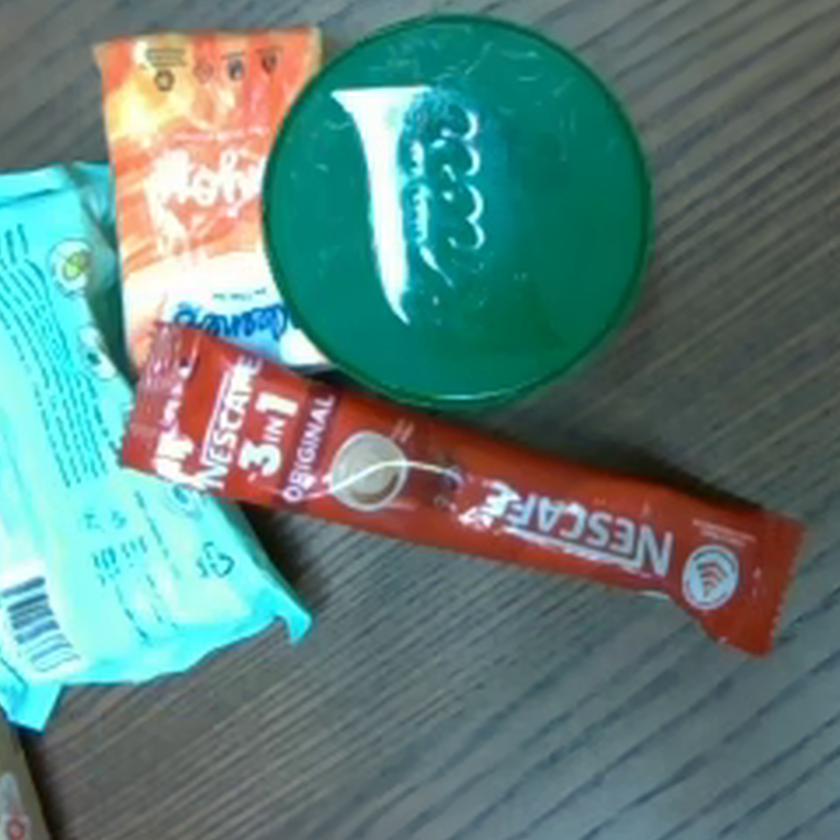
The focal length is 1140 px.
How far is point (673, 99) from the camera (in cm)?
26.9
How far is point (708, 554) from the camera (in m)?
0.265
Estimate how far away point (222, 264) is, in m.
0.249
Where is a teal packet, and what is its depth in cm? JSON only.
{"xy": [110, 565], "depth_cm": 26.0}
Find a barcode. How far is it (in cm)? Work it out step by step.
Location: (22, 600)
Edge pixels: (17, 585), (51, 670)
Size in the image = sqrt((51 - 17)**2 + (670 - 585)**2) = 92 px
Real size ~ 2.2 cm
Distance = focal length * real size / size in the image = 1140 * 2.2 / 92 = 27.3 cm
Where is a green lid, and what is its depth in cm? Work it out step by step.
Location: (460, 176)
Edge pixels: (264, 211), (649, 211)
Size in the image = 649 - 264 = 385 px
Real size ~ 6.4 cm
Distance = focal length * real size / size in the image = 1140 * 6.4 / 385 = 19.0 cm
